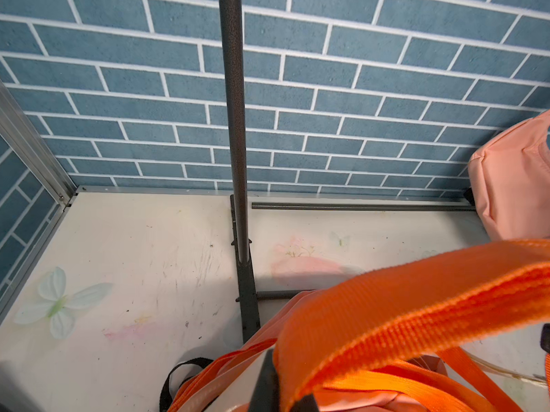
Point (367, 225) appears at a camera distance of 0.497 m.
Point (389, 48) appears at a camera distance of 0.357 m.
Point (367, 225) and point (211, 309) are 0.350 m apart.
